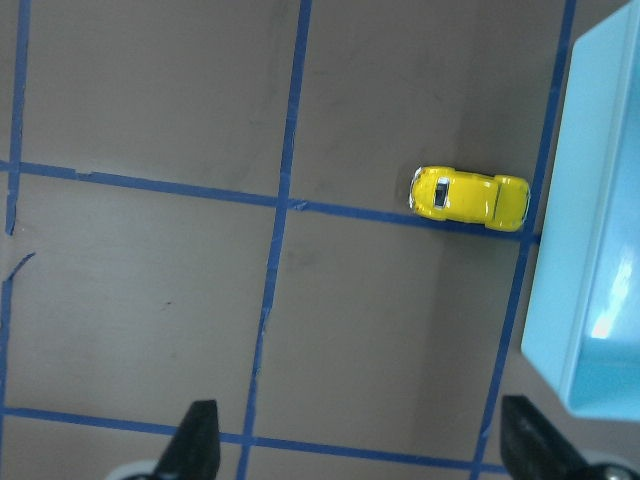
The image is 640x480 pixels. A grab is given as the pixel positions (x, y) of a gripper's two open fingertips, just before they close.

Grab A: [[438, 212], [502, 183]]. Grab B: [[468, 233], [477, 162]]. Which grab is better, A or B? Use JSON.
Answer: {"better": "B", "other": "too_narrow"}

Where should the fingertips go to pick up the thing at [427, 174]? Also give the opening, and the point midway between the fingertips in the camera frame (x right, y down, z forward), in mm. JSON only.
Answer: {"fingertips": [[464, 232], [476, 162]], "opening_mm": 65, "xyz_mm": [138, -39, 433]}

